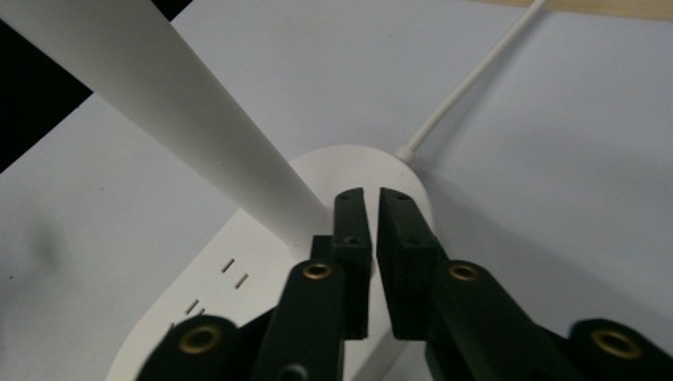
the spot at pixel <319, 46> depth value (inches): 11.0
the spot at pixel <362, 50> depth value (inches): 10.1
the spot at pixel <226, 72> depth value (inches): 12.6
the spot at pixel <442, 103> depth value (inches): 7.4
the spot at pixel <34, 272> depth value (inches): 10.8
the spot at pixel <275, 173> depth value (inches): 4.2
